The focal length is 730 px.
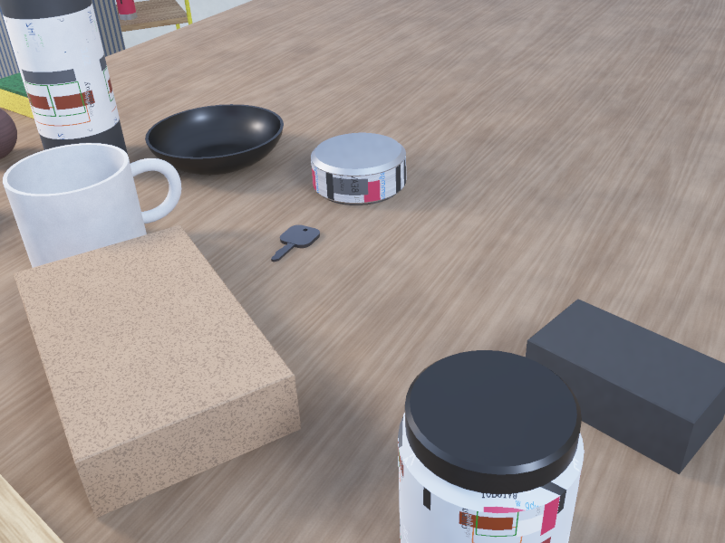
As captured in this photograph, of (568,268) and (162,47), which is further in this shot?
(162,47)

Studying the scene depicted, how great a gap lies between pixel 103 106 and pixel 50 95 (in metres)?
0.048

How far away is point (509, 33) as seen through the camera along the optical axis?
1.045m

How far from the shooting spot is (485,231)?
0.595 meters

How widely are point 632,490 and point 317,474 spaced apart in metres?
0.163

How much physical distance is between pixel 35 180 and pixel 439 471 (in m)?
0.438

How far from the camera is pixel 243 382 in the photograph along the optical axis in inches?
15.48

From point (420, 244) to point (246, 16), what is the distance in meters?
0.752

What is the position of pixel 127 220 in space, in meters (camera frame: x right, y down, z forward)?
(-0.178, -0.039, 0.556)

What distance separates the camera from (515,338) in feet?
1.576

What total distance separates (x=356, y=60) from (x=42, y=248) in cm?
55.7

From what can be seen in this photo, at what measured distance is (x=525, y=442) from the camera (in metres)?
0.280

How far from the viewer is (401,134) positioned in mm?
765

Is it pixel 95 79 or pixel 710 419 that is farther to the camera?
pixel 95 79

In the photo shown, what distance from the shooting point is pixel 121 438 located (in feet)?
1.189

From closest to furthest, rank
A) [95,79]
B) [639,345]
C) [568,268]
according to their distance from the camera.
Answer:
[639,345], [568,268], [95,79]

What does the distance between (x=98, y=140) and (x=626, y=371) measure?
0.529 m

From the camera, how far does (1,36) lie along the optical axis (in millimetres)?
1578

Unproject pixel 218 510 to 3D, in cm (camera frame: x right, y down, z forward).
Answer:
(-7.3, 12.3, 37.6)

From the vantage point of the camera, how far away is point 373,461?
1.309 feet

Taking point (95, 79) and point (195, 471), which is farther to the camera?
point (95, 79)

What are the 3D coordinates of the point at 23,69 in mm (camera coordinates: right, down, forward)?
(-305, -182, 660)

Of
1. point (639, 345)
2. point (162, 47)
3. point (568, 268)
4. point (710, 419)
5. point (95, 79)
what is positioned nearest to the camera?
point (710, 419)
